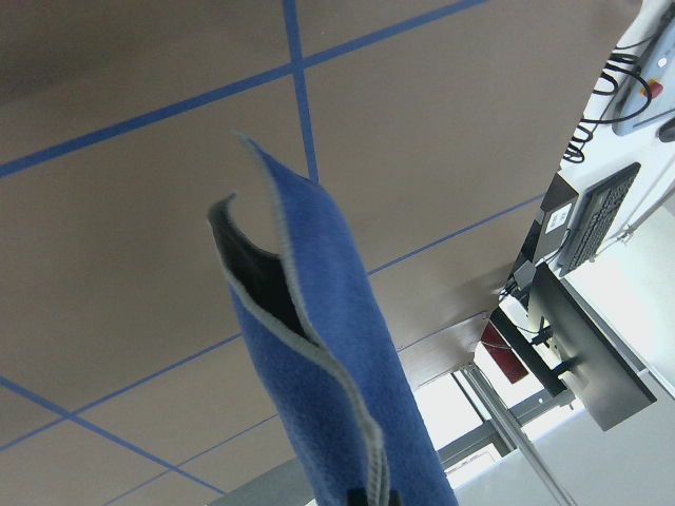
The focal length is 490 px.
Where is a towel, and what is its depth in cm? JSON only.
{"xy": [322, 350], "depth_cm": 18.6}
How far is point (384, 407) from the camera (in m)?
0.19
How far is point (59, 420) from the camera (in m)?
0.67
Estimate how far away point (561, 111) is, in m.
0.65
